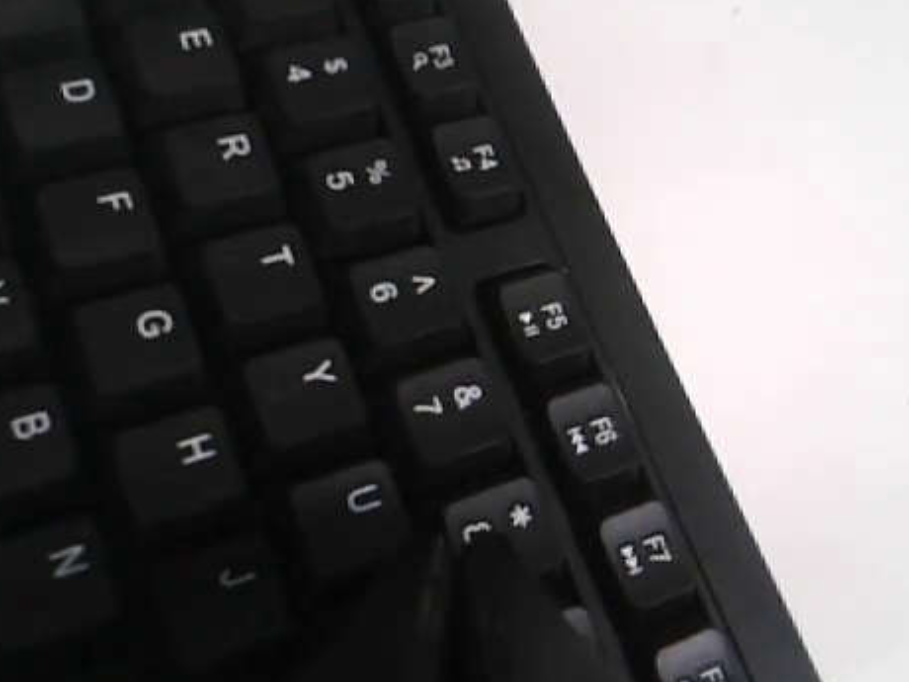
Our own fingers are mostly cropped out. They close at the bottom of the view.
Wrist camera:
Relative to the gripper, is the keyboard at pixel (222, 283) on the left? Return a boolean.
True
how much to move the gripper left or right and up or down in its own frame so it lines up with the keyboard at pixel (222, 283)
The gripper should go 3.3 cm to the left and 3.8 cm up.
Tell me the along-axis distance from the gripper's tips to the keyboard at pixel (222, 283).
3.6 cm along the approach axis.
